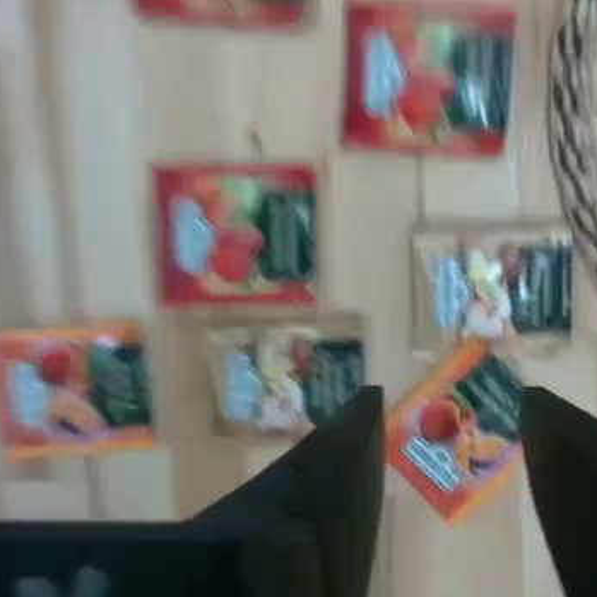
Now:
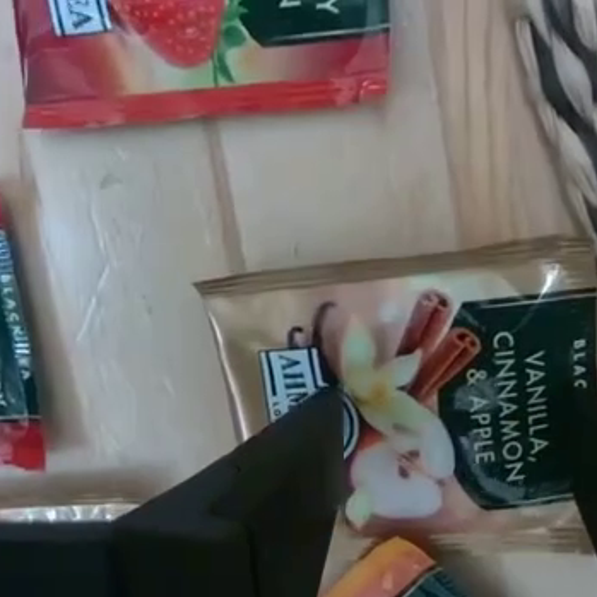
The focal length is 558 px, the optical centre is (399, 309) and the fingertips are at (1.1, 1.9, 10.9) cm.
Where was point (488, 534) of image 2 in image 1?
[518, 348]
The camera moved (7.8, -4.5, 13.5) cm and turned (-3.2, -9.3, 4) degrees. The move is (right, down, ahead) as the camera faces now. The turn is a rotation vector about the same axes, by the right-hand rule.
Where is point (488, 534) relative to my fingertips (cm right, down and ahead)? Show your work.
Match in image 1: (518, 348)
Lens distortion: small
Without the rotation = (518, 348) rotated by (3.2, 9.3, -4) degrees = (618, 306)
Parallax in y = 306 - 534 = -228 px
Pixels from centre = 306 - 309 = -3 px
Depth = (focal length * move down - pixels from centre * move ahead) / parallax = (558 * (-4.5) - (-3) * 13.5) / (-228) = (-2511 - (-40.5)) / (-228) = -2470.5 / (-228) = 10.8 cm
Right of the camera = (x - centre x) * depth / focal length = (488 - 399) * 10.8 / 558 = 1.7 cm
Down from the camera = (y - centre y) * depth / focal length = (534 - 309) * 10.8 / 558 = 4.4 cm
From the fingertips = (right, down, depth) - fingertips = (1.7, 4.4, 10.8) - (1.1, 1.9, 10.9) = (0.6, 2.5, -0.1) cm
Between the fingers? no
